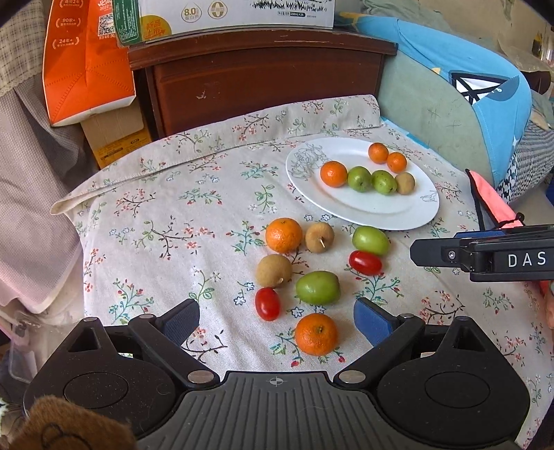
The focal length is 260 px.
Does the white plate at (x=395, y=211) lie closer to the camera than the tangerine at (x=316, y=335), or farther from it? farther
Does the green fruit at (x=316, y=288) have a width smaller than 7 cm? yes
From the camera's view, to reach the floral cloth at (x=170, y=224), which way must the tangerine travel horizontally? left
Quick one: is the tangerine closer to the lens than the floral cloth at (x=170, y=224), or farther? closer
